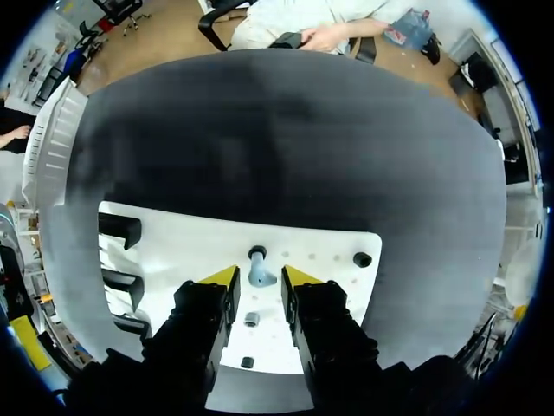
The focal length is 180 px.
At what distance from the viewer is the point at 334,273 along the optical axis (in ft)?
0.429

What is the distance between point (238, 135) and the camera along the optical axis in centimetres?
14.9

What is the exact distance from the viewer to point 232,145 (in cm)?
14.9

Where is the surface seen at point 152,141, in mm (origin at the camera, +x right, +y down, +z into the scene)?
(-119, -63, 157)

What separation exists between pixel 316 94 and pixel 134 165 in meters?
0.199

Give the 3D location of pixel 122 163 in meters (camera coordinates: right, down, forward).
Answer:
(-0.168, -0.045, 0.160)

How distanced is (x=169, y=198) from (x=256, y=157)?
0.088 meters

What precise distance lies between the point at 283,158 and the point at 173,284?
150 millimetres

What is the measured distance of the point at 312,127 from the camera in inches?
5.66

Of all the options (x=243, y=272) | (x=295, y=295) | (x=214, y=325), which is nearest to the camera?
(x=214, y=325)

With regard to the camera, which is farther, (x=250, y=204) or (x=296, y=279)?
(x=250, y=204)

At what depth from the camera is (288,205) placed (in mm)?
143

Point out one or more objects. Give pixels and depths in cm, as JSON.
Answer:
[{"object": "small earbud", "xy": [258, 268], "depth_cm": 9.6}]

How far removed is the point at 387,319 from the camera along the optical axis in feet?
0.425

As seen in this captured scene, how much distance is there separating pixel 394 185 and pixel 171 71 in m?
0.276

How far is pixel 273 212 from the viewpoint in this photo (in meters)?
0.144

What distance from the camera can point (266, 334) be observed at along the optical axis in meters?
0.133
